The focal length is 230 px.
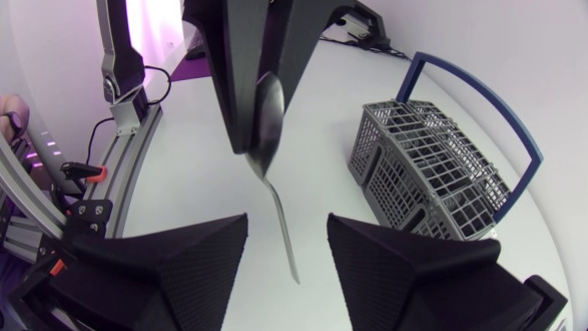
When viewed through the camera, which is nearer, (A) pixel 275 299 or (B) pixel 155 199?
(A) pixel 275 299

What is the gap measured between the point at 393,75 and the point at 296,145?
20.00 inches

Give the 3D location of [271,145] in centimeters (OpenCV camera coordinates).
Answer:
(-0.7, -0.7, 7.6)

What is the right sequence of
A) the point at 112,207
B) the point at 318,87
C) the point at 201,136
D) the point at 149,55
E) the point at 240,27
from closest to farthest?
1. the point at 240,27
2. the point at 112,207
3. the point at 201,136
4. the point at 318,87
5. the point at 149,55

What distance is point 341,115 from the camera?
48.0 cm

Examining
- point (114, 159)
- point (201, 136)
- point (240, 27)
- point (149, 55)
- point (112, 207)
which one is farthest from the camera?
point (149, 55)

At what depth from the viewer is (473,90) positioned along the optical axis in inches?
21.03

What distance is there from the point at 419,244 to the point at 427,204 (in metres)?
0.171

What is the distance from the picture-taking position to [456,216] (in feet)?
0.592

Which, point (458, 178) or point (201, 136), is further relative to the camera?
point (201, 136)

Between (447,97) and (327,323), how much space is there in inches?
29.63

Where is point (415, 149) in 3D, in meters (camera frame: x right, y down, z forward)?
(0.139, -0.017, 0.236)

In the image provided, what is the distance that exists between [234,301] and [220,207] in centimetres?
13.5

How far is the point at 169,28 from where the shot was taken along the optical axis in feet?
6.667

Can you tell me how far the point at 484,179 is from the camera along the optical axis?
20.9 cm

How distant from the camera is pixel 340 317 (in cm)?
21.5

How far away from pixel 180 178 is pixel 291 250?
0.211 metres

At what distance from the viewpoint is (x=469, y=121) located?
0.536 meters

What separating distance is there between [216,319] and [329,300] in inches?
7.45

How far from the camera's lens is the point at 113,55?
24.3cm

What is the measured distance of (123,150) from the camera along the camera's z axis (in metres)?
0.315

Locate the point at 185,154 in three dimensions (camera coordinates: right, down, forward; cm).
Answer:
(-19.2, -1.8, 37.3)

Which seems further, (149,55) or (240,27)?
(149,55)
